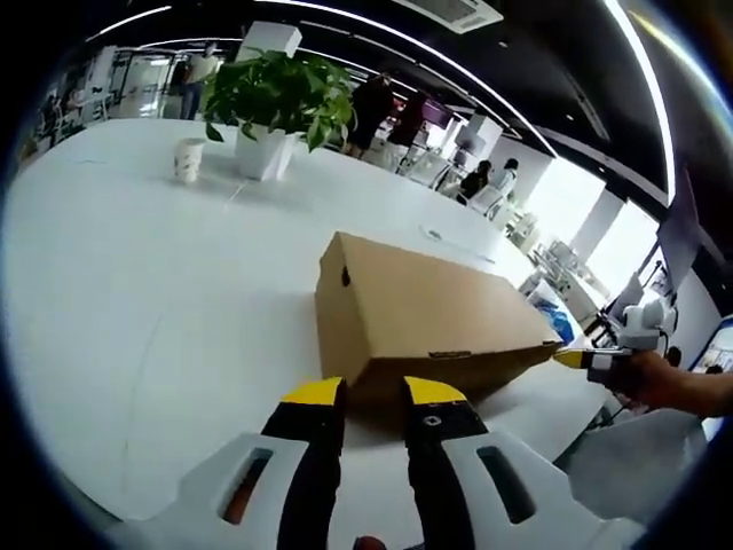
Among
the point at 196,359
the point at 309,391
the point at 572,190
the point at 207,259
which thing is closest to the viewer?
the point at 309,391

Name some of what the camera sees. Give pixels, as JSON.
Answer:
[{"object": "counter", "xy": [138, 298]}]

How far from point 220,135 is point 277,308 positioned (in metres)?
0.45

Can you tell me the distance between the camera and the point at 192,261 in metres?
0.24

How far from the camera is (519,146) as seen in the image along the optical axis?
5093mm

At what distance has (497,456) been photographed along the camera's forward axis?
5.0cm

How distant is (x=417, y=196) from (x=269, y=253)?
743mm

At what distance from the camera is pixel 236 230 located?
0.32 meters

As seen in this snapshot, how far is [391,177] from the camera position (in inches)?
39.94

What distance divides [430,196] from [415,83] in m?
6.42

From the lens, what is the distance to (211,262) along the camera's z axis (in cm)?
25.3

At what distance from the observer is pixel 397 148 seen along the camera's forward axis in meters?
2.69

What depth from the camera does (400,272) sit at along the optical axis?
0.21 meters

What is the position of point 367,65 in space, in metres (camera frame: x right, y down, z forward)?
(-0.225, -5.382, 4.585)

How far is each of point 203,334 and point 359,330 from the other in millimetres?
161

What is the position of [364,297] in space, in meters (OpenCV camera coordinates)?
(-0.008, 0.018, 0.171)

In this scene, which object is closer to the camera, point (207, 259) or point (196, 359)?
point (196, 359)

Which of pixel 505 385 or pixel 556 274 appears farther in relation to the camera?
pixel 556 274
